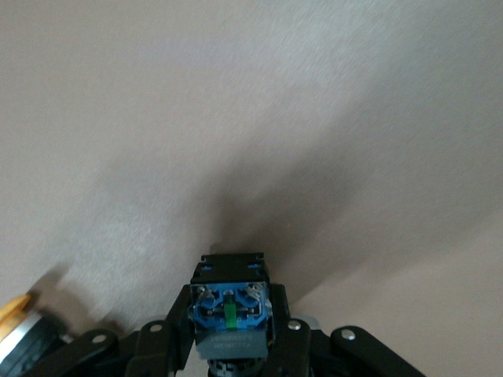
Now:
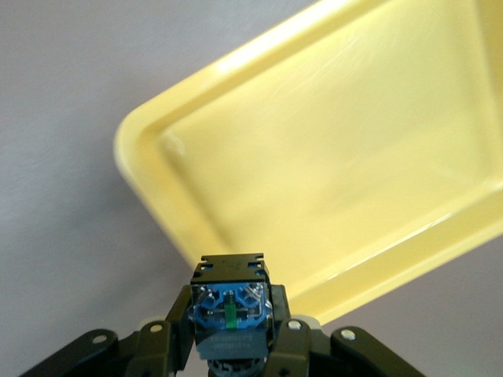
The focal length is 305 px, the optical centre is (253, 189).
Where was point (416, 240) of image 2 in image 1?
out of view
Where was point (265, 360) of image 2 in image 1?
moved
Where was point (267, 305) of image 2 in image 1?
moved
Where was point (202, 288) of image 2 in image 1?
moved
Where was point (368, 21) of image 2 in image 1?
out of view
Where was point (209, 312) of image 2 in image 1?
moved
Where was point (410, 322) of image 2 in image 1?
out of view
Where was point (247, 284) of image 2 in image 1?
moved
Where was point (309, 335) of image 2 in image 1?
on the gripper
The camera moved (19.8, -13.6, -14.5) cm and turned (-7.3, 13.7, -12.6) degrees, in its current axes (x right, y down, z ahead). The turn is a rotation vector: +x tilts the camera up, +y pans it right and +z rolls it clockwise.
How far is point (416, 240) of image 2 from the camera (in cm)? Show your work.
Same point in image 1: out of view, so can't triangulate
Estimated depth ≈ 31.2 cm
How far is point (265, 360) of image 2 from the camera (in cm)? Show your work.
Same point in image 1: it moved, so can't triangulate
Estimated depth ≈ 14.4 cm
